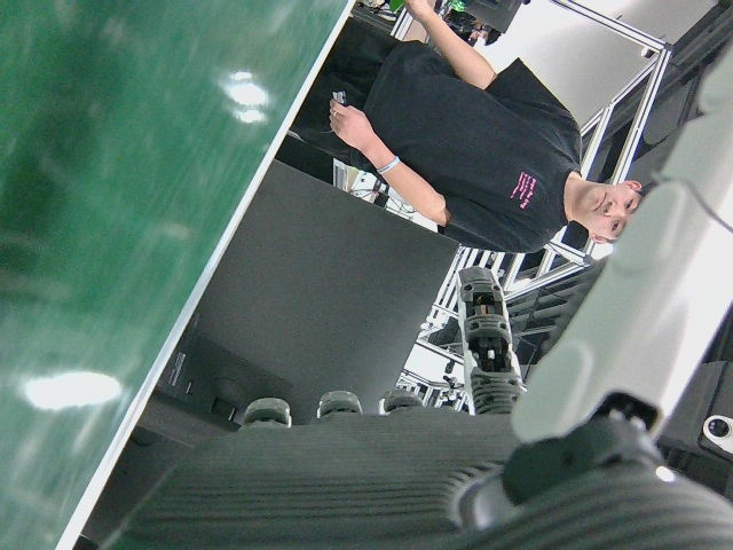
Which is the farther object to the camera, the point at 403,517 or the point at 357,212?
the point at 357,212

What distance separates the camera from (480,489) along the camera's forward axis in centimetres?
7.9

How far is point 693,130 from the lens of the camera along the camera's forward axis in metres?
0.073

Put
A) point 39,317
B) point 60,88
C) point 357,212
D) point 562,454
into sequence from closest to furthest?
point 562,454, point 60,88, point 39,317, point 357,212

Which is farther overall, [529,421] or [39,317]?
[39,317]

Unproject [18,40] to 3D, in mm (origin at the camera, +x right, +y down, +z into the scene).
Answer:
(-54, -37, 81)

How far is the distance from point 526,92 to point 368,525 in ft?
5.766

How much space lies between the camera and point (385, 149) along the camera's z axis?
1.517m

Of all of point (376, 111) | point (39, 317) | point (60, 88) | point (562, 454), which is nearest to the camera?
point (562, 454)

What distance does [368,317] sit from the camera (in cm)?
55.4

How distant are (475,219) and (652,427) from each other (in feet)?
5.129

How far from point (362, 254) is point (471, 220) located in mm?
1101

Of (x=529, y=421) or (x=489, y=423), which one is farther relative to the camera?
(x=489, y=423)

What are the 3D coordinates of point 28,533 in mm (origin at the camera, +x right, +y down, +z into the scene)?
(-112, 84, 174)

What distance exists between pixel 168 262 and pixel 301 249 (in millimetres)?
374

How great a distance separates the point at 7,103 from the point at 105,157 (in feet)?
0.110

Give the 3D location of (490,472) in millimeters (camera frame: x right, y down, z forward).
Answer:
(19, 31, 84)

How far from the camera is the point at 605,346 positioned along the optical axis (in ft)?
0.231

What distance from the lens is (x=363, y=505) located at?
0.255 ft

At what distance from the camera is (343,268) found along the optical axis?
0.554m

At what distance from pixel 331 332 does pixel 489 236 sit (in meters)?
1.157

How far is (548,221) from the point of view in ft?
5.292

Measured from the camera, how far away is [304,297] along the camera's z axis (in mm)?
563
